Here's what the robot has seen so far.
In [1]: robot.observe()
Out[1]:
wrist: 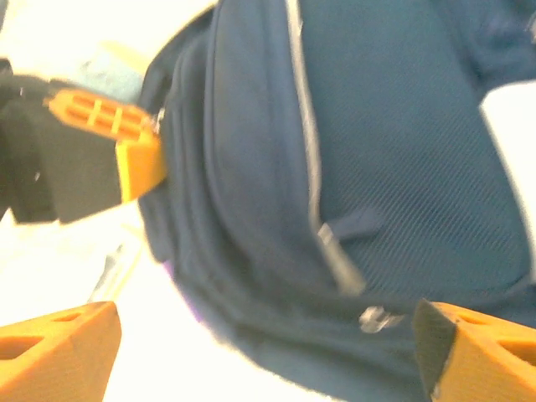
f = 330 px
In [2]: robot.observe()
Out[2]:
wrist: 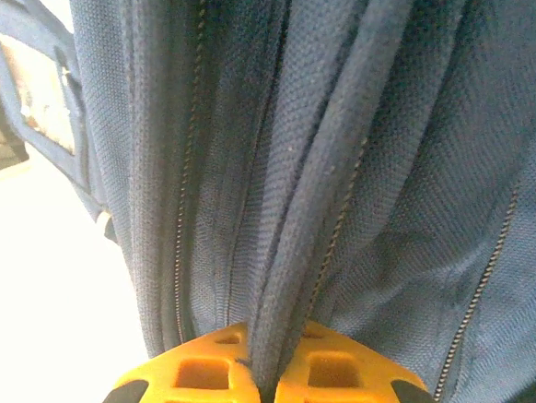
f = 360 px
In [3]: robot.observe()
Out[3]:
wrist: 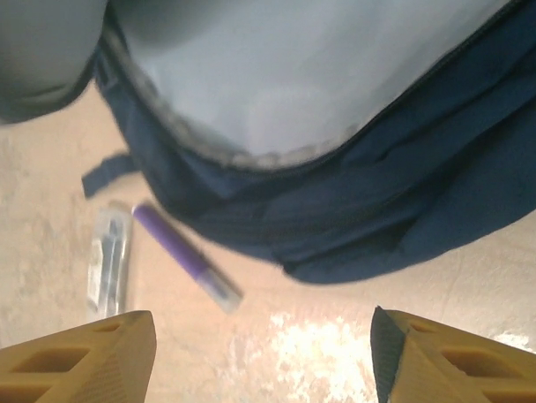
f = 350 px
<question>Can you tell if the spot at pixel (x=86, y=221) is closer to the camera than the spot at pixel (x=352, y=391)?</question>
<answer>no</answer>
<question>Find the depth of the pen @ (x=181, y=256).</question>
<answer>roughly 28.2 cm</answer>
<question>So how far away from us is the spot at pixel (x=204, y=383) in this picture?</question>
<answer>roughly 28.7 cm</answer>
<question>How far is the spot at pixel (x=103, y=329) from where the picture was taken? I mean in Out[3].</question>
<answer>roughly 7.9 cm</answer>
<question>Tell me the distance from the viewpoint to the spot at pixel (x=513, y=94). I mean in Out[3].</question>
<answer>roughly 12.3 cm</answer>
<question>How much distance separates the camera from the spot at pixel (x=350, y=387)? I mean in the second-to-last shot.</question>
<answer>roughly 6.6 cm</answer>
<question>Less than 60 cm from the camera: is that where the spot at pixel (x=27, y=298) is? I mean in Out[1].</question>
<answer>yes</answer>
